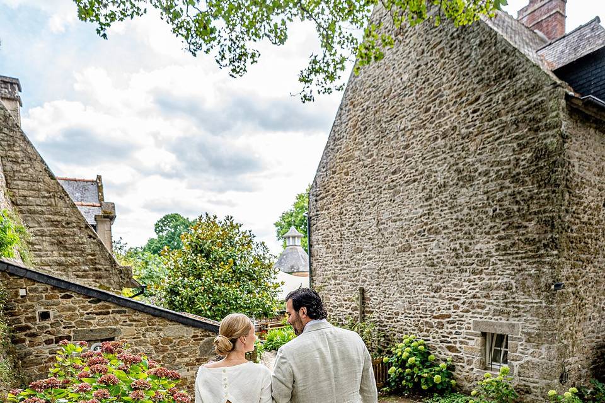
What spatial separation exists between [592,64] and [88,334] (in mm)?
9456

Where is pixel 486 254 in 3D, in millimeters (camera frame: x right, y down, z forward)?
(3511, 1014, 7105)

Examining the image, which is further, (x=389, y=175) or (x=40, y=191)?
(x=389, y=175)

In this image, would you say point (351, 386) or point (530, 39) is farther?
point (530, 39)

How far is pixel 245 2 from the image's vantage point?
521cm

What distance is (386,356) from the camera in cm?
901

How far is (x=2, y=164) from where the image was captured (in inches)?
254

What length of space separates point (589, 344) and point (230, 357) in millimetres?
7038

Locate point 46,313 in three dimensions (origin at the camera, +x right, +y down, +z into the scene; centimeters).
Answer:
(-330, 145, 481)

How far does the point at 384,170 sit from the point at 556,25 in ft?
18.5

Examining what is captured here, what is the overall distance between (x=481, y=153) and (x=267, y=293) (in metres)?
6.63

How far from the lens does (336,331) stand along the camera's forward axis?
8.48ft

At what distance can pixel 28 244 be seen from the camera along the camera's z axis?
6457 millimetres

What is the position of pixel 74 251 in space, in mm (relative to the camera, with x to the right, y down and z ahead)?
(-4267, 938, 6988)

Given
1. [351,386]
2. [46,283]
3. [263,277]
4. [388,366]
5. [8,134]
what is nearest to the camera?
[351,386]

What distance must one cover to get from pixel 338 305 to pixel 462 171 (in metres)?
5.22

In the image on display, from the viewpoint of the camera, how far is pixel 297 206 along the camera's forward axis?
31.3 meters

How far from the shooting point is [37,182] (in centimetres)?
676

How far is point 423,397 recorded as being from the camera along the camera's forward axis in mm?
7617

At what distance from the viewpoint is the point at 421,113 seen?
28.0 ft

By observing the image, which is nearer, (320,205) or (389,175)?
(389,175)

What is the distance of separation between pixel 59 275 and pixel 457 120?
8.17m

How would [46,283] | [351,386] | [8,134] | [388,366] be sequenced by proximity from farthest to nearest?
1. [388,366]
2. [8,134]
3. [46,283]
4. [351,386]
